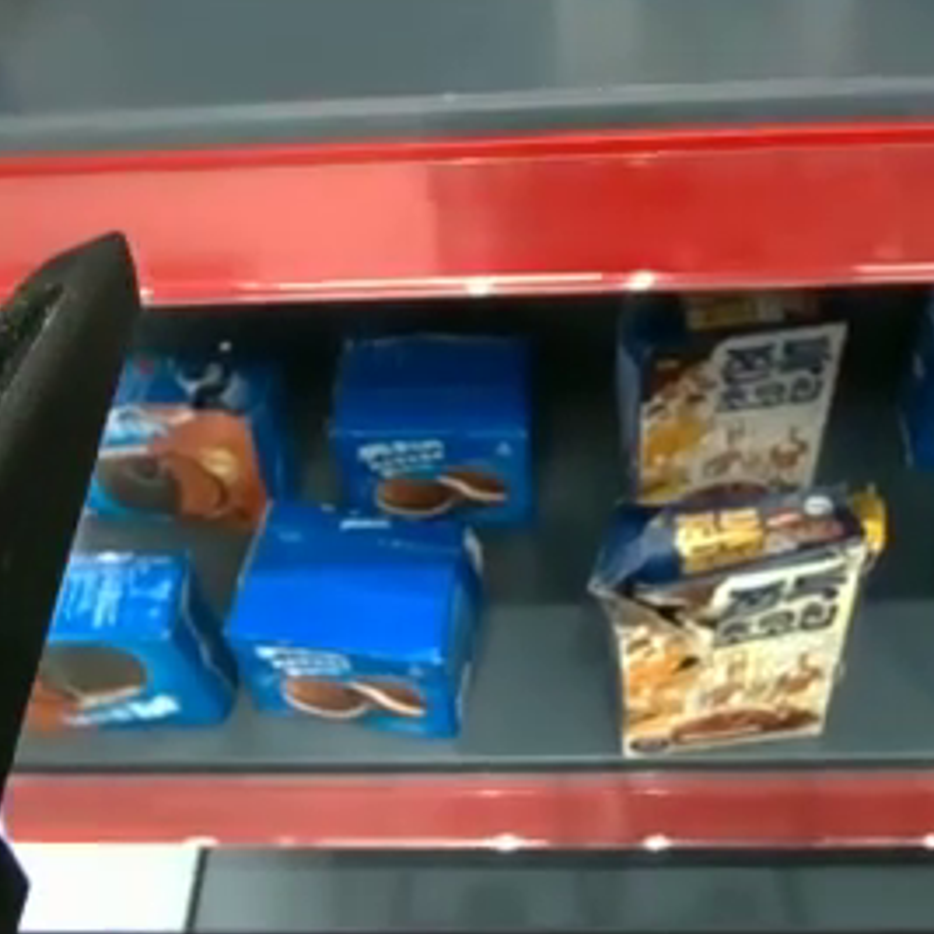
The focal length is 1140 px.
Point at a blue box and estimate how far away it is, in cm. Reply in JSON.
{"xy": [362, 585], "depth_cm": 55.9}
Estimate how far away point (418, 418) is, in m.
0.637
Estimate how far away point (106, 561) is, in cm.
56.6
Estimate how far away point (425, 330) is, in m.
0.718
